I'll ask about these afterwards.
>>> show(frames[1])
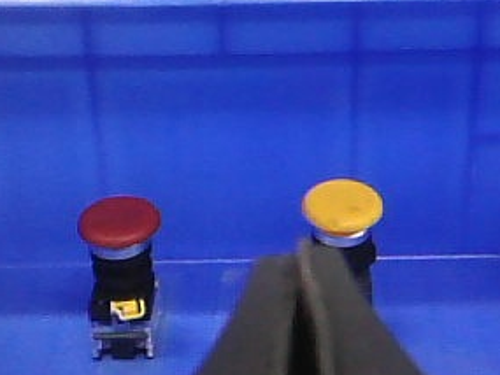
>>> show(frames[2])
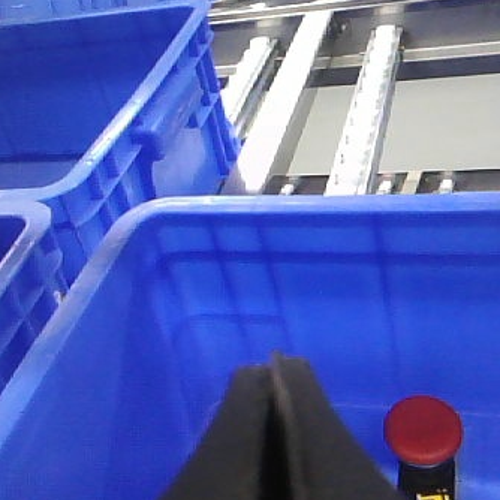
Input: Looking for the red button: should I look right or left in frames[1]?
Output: left
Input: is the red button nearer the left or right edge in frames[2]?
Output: right
